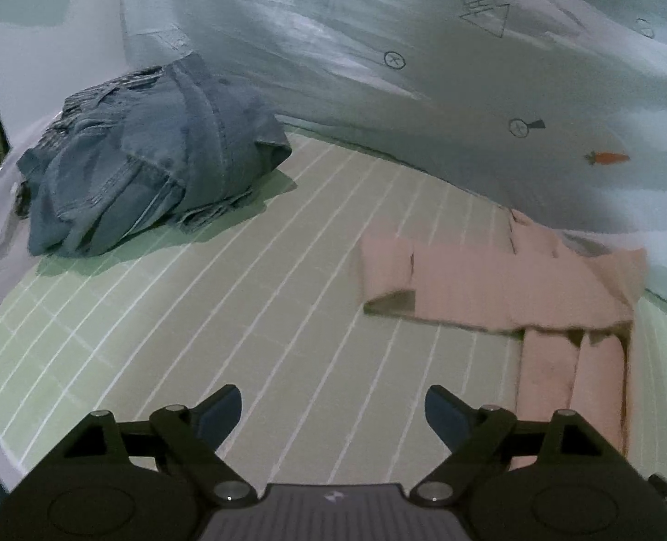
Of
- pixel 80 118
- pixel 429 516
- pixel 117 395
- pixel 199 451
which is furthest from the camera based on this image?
pixel 80 118

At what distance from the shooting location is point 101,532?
1.40 inches

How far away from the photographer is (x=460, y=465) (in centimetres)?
6.3

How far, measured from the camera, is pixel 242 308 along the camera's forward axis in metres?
0.295

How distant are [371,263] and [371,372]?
120 millimetres

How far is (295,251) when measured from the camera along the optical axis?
351 mm

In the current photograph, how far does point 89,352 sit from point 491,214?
1.669ft

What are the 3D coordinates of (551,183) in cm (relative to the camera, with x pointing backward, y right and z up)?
(-40.9, 30.6, 13.2)

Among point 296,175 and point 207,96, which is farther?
point 296,175

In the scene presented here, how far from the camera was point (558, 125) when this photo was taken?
0.349 meters

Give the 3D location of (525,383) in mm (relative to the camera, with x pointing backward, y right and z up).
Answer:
(-269, 176, -99)

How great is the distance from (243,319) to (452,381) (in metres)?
0.185

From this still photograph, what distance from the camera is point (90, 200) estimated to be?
0.289m

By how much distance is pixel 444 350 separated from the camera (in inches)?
11.36

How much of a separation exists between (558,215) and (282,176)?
40.1cm

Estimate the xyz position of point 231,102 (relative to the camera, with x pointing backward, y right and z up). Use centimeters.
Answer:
(-34.6, -11.3, 19.2)

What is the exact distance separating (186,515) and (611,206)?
563 mm

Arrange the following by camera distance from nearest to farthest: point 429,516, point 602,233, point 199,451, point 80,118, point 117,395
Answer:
point 429,516
point 199,451
point 117,395
point 80,118
point 602,233

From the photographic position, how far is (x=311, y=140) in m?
0.523

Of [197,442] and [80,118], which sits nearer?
[197,442]

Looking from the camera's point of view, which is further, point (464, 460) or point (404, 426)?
point (404, 426)

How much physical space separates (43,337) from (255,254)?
0.240m

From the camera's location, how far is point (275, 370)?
0.850 feet
